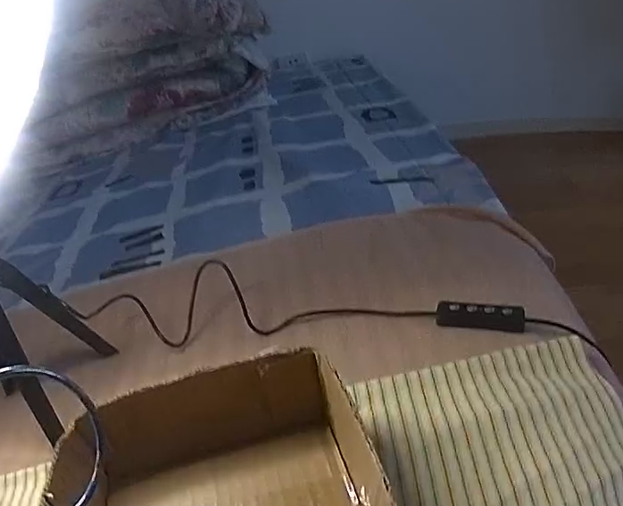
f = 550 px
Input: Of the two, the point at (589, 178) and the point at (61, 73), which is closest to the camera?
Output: point at (61, 73)
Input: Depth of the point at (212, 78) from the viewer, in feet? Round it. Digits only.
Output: 4
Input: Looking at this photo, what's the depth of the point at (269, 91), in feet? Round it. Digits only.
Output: 4
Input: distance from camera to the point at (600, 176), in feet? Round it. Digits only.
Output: 5
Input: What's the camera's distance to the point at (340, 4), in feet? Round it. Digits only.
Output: 5
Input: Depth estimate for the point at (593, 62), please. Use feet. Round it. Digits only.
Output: 5
